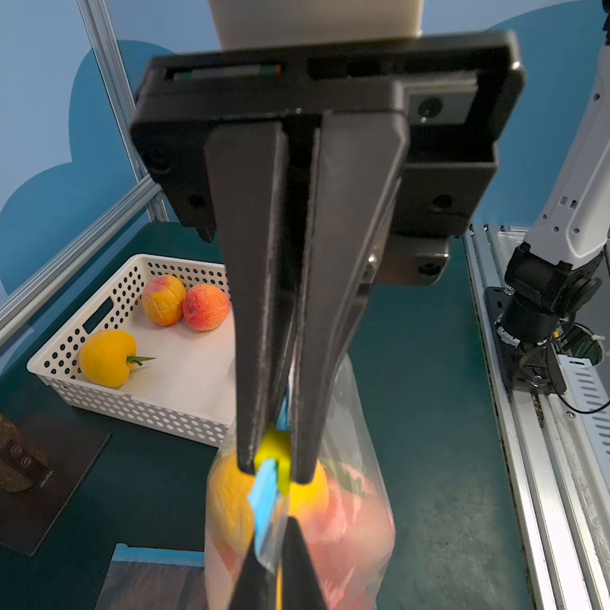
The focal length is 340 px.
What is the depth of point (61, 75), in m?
0.554
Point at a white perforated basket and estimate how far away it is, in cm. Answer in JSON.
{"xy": [179, 395], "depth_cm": 46.4}
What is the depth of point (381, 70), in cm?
8.2
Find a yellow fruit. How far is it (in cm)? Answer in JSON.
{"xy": [162, 297], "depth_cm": 52.6}
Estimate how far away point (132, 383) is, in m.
0.481
